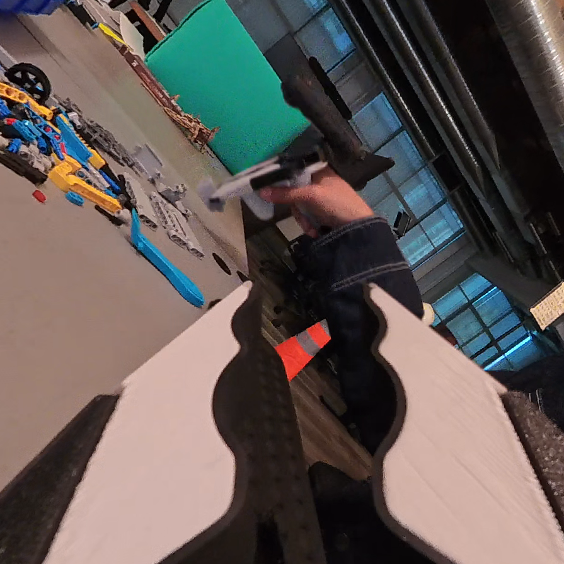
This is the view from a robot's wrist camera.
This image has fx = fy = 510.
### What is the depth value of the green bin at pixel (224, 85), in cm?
approximately 140.9 cm

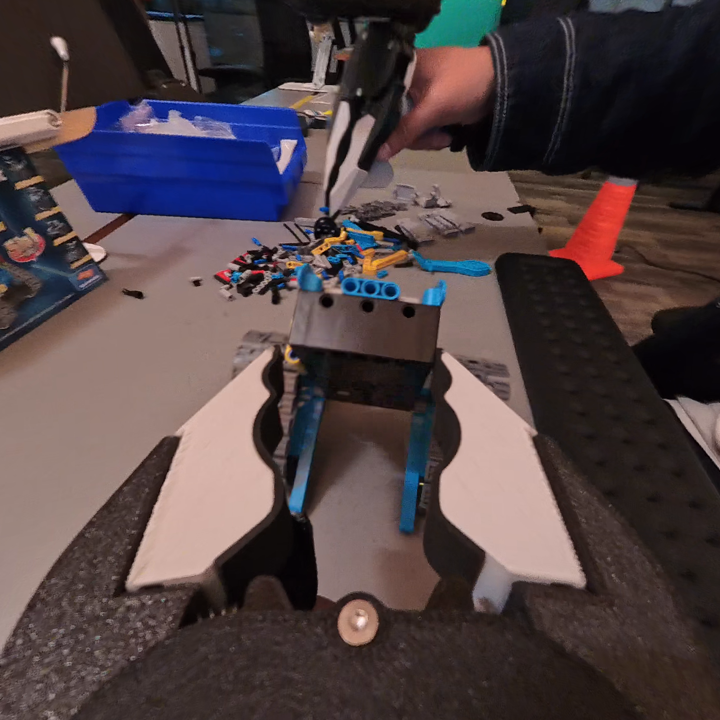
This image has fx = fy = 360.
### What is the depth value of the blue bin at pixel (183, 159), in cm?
approximately 48.4 cm

